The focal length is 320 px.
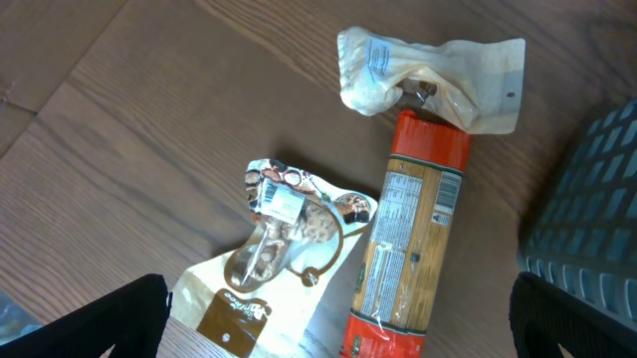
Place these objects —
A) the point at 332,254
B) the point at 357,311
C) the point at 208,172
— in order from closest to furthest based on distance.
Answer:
1. the point at 357,311
2. the point at 332,254
3. the point at 208,172

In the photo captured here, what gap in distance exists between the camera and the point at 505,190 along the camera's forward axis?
38.4 centimetres

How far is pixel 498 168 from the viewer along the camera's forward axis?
0.39 meters

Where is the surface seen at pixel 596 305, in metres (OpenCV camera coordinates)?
(0.192, 0.088, 0.223)

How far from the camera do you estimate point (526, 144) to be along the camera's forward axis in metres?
0.39

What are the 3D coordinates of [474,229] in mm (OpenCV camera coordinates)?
(182, 59, 381)

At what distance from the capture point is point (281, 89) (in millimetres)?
418

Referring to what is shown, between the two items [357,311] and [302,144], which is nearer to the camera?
[357,311]

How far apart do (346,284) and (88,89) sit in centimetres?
43.1

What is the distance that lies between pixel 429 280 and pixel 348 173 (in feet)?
0.50

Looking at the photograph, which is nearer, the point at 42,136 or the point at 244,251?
the point at 244,251

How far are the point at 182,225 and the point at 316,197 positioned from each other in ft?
0.58

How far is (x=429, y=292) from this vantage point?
35.0 cm

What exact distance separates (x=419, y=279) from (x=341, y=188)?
13.6 centimetres

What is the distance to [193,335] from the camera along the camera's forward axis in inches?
15.27

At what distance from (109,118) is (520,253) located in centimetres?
54.3

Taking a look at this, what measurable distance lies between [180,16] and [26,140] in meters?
0.27

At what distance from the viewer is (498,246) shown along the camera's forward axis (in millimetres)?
377

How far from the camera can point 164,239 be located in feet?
1.33

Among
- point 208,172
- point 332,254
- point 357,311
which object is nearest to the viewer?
point 357,311

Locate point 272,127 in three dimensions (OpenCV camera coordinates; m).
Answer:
(-0.062, -0.066, 0.412)

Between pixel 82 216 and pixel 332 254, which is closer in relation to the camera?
pixel 332 254

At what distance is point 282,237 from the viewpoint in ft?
1.19
